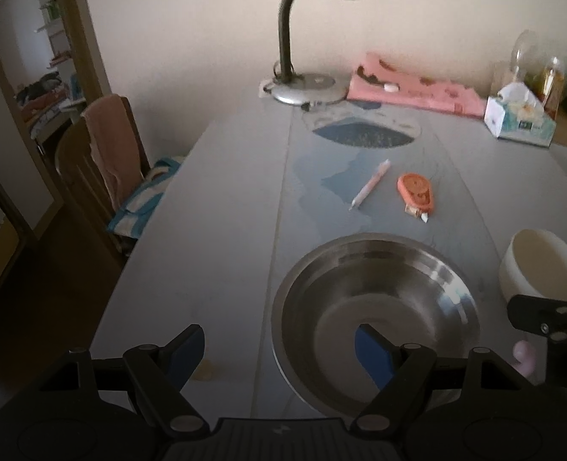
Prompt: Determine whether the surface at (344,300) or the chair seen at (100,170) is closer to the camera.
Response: surface at (344,300)

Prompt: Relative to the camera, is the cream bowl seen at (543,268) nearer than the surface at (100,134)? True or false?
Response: true

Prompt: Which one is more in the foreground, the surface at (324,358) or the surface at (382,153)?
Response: surface at (324,358)

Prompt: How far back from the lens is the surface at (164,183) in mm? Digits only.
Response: 898

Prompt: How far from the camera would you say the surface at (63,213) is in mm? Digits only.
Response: 1726

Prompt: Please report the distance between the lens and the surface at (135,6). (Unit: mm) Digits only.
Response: 712

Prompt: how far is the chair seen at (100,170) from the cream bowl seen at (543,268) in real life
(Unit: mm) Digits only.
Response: 1032

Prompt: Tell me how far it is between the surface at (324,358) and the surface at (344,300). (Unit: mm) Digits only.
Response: 65

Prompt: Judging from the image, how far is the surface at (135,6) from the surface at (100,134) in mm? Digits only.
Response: 422

